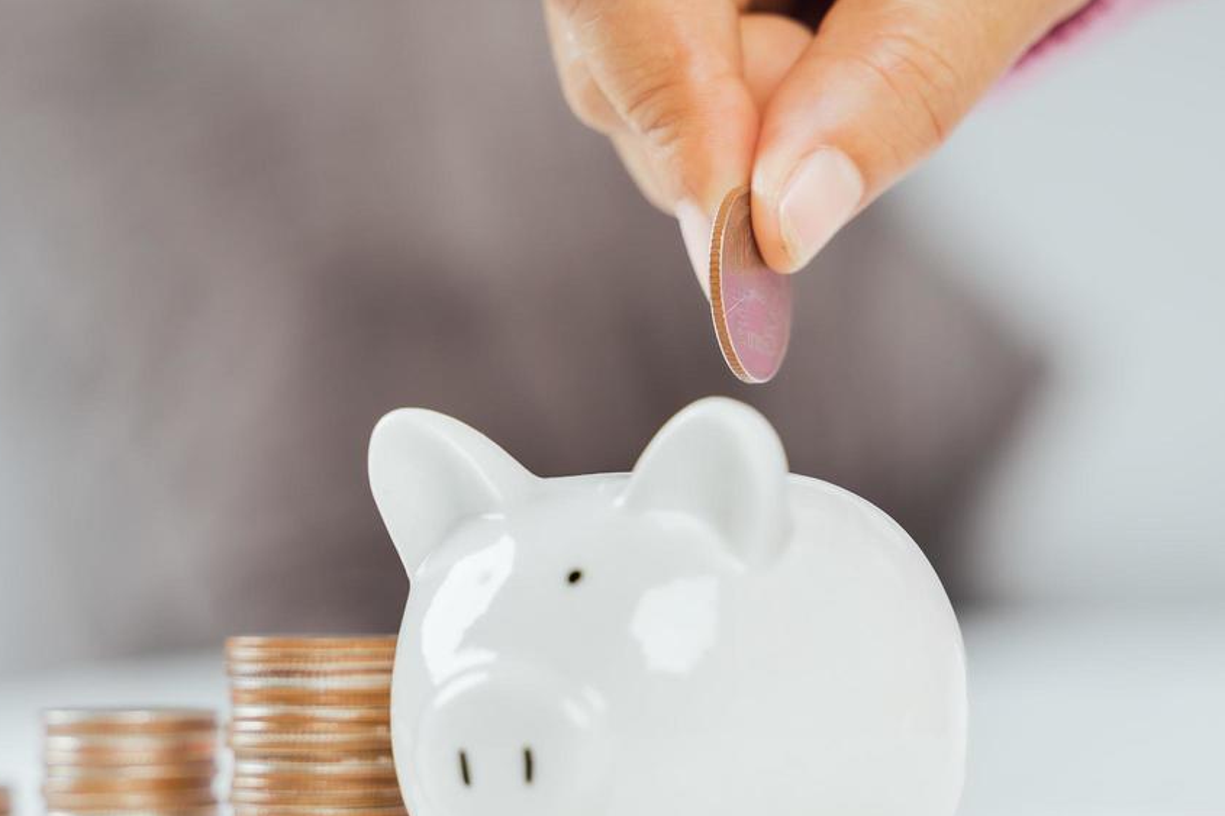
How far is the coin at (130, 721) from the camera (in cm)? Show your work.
Edges: (44, 722), (215, 719)
Real span ≈ 2.3 cm
Span in the image = √((215 - 44)² + (722 - 719)²) = 171 px
Focal length ≈ 4810 px
Depth = focal length · real span / span in the image = 4810 · 2.3 / 171 = 64.7 cm
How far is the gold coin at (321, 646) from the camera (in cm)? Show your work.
Edges: (225, 647), (396, 646)
Real span ≈ 2.2 cm
Span in the image = √((396 - 225)² + (647 - 646)²) = 171 px
Depth = focal length · real span / span in the image = 4810 · 2.2 / 171 = 61.9 cm
